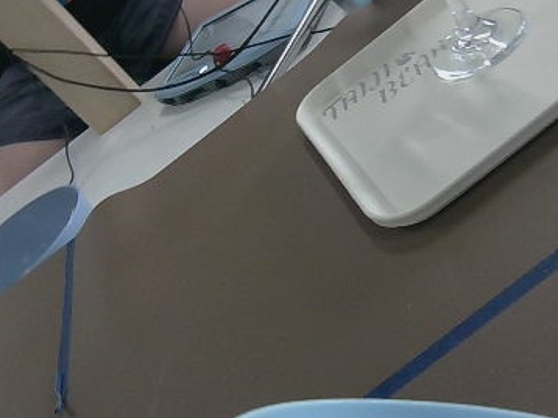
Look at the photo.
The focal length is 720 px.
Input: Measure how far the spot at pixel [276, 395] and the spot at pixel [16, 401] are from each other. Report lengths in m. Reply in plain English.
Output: Roughly 0.250 m in a straight line.
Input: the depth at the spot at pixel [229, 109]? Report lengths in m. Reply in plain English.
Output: It's roughly 0.988 m from the lens.
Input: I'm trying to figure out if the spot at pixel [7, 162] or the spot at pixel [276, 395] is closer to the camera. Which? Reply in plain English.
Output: The nearer one is the spot at pixel [276, 395].
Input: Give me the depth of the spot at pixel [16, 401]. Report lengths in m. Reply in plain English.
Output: It's 0.536 m away.
